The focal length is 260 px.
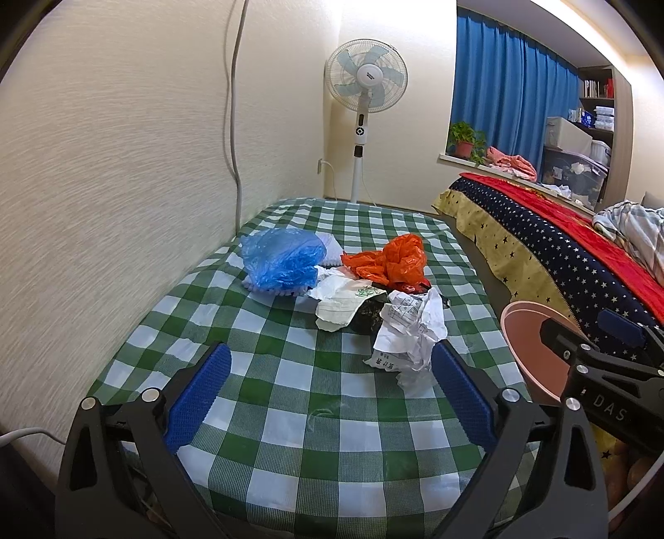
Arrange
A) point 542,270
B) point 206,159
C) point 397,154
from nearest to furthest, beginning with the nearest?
point 206,159
point 542,270
point 397,154

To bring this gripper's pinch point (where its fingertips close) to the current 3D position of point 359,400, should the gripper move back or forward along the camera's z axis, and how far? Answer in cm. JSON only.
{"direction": "forward", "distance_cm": 7.6}

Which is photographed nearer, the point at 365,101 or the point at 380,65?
the point at 380,65

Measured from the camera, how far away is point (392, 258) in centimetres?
30.9

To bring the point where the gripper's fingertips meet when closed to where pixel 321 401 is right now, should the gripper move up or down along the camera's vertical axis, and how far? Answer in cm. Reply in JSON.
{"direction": "down", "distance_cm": 7.8}

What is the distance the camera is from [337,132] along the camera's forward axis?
1.462 meters

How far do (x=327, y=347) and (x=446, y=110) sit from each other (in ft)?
5.570

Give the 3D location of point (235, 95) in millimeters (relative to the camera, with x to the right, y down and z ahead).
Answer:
(-170, -308, 350)

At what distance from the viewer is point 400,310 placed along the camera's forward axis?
0.238 meters

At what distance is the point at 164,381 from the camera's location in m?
0.177

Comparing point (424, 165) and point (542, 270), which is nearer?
point (542, 270)

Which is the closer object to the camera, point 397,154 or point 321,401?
point 321,401

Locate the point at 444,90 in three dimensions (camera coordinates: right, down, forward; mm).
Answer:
(720, -1162, 1226)

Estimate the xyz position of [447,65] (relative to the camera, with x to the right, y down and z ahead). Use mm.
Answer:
(747, -1334, 1125)

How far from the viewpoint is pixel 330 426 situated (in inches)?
7.07

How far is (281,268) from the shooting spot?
29.4 centimetres

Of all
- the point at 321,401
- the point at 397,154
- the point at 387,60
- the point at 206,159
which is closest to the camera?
the point at 321,401

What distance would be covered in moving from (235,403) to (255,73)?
560mm

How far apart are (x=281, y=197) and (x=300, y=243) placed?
51.2 centimetres

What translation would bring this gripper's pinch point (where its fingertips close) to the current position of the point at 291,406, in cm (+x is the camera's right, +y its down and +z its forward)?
(-3.4, 7.8, 5.9)

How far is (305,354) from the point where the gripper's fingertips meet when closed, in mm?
131

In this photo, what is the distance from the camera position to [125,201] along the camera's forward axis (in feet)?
0.647

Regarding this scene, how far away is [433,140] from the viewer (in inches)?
55.87

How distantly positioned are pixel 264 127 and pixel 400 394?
23.09 inches

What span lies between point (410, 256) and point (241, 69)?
17.14 inches

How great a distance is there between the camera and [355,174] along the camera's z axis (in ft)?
4.602

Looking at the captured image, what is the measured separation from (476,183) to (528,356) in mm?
785
